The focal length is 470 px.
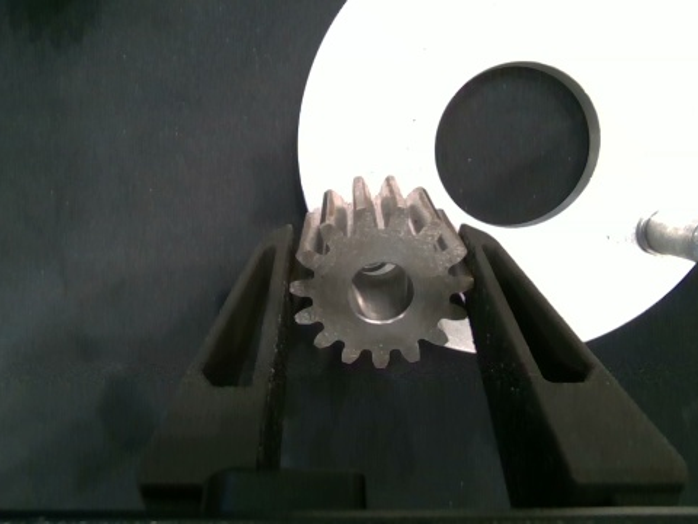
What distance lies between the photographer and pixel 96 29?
15.6cm

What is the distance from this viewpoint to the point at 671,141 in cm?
14.6

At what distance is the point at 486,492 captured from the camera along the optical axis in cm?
17.9

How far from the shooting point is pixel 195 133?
6.32 inches

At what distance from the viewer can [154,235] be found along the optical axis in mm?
168

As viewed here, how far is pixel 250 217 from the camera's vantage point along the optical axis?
0.165 metres

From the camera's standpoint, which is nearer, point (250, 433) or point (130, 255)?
point (250, 433)

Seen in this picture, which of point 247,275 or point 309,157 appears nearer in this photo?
point 247,275

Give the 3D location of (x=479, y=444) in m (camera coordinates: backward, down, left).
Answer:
(-0.175, 0.067, -0.048)

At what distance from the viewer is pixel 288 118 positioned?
158 millimetres

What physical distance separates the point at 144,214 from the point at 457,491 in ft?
0.508

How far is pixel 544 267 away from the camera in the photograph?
0.155m

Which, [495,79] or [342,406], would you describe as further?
[342,406]

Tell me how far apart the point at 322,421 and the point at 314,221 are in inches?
3.65

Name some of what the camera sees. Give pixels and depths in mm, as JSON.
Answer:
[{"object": "white disc", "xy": [674, 88], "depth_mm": 144}, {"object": "silvery planetary gear", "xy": [378, 291], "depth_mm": 115}]

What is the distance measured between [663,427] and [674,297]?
0.047 metres

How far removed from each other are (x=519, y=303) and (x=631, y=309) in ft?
0.277

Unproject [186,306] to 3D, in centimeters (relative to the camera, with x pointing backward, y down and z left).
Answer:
(-17.2, 1.6, 6.0)
